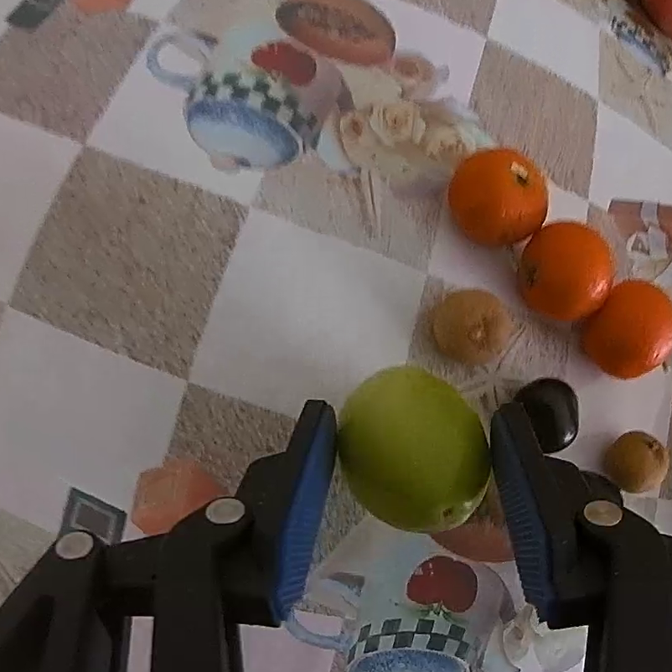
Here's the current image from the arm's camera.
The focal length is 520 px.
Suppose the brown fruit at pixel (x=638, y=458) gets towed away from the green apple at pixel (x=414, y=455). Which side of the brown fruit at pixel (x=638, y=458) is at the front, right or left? right
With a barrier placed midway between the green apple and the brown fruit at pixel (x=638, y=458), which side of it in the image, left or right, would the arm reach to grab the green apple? left
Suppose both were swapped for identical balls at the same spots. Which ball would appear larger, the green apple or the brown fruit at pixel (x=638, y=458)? the green apple
